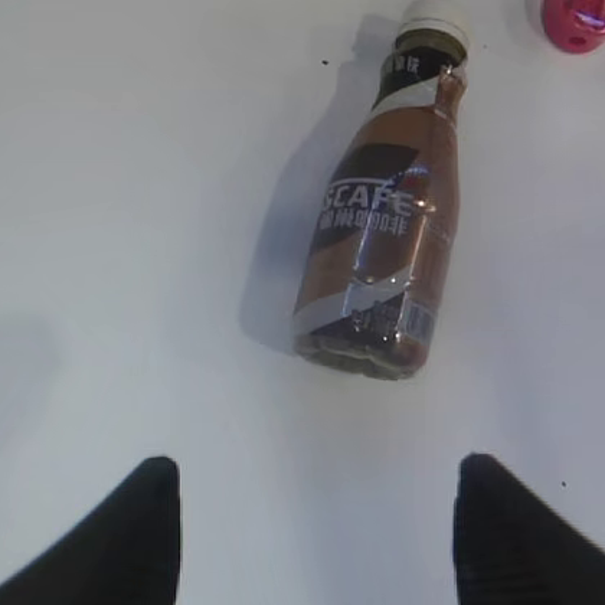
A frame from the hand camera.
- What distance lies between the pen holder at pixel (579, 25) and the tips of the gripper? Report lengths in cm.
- About 30.8 cm
